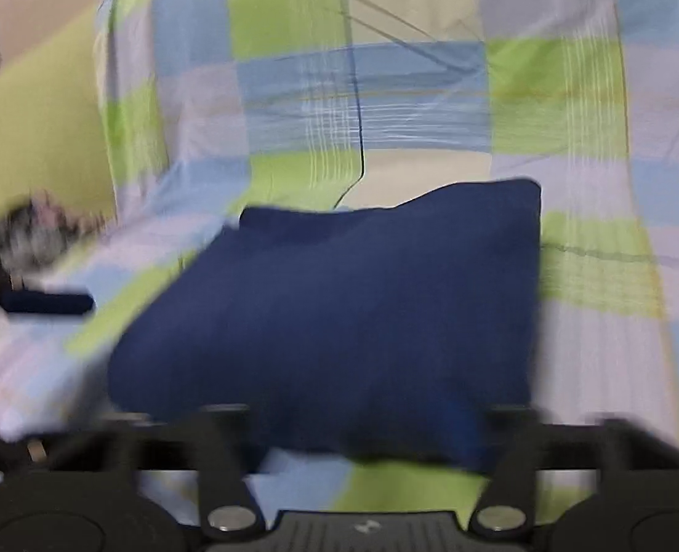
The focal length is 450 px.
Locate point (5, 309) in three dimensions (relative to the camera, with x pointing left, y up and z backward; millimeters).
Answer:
(179, -17, -197)

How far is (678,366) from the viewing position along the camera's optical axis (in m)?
0.22

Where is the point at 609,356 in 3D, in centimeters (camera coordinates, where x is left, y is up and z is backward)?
(-16.5, -4.9, -24.4)

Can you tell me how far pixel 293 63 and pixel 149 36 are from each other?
10.79 inches

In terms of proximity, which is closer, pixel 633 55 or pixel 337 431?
pixel 337 431

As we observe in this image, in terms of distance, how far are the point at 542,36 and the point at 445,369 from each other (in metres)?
0.44

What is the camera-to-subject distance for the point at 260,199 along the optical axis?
0.60m

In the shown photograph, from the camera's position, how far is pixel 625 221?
385mm

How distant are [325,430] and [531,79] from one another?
0.46 meters

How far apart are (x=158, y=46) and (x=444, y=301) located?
64.7cm

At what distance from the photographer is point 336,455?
22.3 cm

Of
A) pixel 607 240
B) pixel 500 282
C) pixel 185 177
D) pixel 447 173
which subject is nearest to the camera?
pixel 500 282

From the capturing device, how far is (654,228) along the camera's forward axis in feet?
1.18

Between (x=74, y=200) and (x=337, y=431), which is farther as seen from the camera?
(x=74, y=200)

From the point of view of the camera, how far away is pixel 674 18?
356 millimetres

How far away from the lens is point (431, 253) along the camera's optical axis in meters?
0.25

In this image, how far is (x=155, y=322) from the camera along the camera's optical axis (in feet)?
0.80

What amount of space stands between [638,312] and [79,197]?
92.2cm

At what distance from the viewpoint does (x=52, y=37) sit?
0.75 metres

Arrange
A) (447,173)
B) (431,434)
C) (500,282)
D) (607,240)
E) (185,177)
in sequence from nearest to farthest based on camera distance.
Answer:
(431,434), (500,282), (607,240), (447,173), (185,177)

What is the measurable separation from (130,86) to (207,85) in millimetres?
164

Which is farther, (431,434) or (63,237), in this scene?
(63,237)

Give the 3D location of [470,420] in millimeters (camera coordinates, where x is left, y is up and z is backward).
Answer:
(-55, -62, -182)
